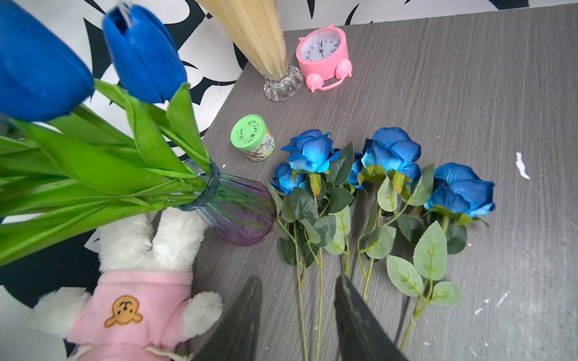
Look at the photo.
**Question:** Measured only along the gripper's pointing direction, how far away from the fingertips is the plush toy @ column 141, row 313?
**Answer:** 0.09 m

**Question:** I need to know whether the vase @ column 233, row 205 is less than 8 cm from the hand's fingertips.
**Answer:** no

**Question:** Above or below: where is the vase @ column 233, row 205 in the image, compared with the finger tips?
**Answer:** above

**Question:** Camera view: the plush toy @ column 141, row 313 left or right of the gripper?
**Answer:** left

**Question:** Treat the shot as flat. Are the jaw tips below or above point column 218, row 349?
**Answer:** above

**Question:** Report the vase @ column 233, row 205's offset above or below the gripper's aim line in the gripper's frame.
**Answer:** down 0.05 m

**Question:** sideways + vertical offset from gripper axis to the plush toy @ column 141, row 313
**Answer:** left 0.19 m, then down 0.17 m

